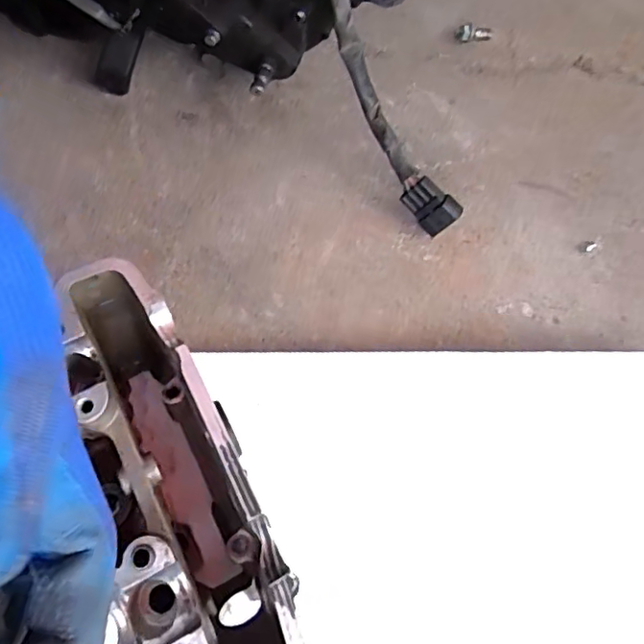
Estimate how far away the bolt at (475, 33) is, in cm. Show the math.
Edge pixels: (453, 34), (491, 30)
Actual size ≈ 3.2 cm
Size in the image = √((491 − 453)² + (34 − 30)²) = 38 px
Focal length ≈ 580 px
Distance = focal length × actual size / size in the image = 580 × 3.2 / 38 = 48.8 cm
